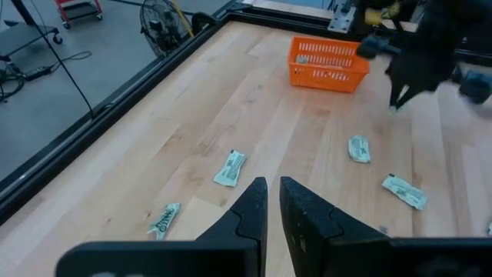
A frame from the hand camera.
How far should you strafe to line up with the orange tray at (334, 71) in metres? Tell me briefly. 0.15 m to the right, roughly.
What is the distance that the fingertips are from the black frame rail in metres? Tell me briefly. About 0.40 m.
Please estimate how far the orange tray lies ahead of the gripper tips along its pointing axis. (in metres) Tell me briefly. It's 0.38 m.
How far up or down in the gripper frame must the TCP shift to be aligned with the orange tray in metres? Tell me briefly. Just 0.02 m up.
